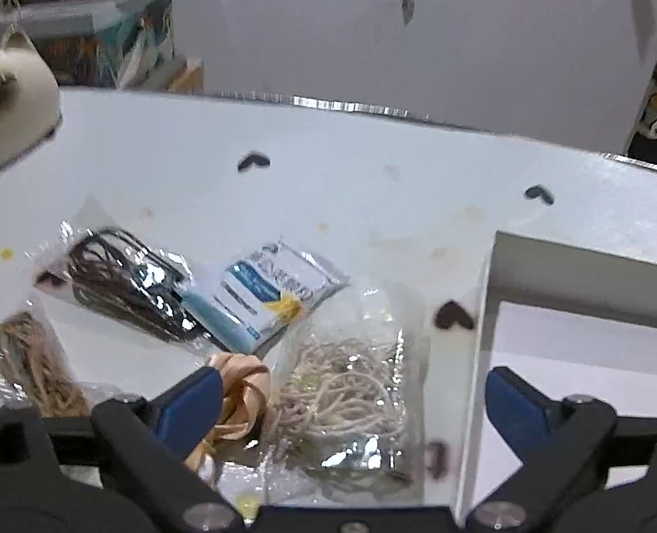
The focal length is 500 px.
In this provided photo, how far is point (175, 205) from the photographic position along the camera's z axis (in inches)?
15.72

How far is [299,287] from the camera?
32.8 cm

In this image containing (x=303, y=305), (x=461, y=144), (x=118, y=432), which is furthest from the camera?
(x=461, y=144)

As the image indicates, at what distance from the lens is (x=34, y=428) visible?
0.243ft

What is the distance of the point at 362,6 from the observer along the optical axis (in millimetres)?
984

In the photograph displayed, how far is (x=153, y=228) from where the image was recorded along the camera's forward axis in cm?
37.8

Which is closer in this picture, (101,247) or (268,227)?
(101,247)

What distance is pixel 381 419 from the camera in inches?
9.42

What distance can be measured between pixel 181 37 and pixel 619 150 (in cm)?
114.1

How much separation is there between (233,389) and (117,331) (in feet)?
0.36

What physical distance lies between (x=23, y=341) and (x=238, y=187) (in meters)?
0.22

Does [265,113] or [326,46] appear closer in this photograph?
[265,113]

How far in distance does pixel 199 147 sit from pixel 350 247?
0.19m

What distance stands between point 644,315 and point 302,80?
100.2cm

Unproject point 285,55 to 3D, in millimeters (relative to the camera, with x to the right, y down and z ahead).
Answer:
(-107, -499, 1103)

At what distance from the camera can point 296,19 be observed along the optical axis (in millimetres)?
1035

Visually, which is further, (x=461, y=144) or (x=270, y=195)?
(x=461, y=144)

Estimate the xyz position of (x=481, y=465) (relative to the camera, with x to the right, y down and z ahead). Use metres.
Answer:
(0.083, 0.111, 0.250)

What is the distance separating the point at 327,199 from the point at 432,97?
31.72 inches

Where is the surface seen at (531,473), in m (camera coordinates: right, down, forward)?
(0.029, 0.031, 0.064)

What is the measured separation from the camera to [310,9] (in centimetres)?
101.1

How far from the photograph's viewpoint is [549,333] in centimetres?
31.2

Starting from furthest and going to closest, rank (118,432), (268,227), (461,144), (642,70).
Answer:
(642,70) → (461,144) → (268,227) → (118,432)
